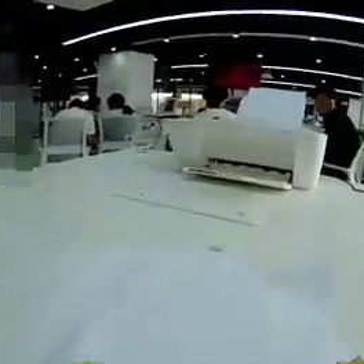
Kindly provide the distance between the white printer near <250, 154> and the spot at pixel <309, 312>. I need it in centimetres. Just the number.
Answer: 57
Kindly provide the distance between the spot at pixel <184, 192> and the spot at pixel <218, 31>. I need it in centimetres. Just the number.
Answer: 521
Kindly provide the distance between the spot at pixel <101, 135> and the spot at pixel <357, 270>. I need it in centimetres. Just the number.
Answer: 301
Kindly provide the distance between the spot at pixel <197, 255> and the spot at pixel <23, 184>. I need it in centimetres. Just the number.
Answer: 56
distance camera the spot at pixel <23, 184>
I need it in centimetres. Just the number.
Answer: 68
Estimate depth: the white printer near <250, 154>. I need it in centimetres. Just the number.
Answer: 75
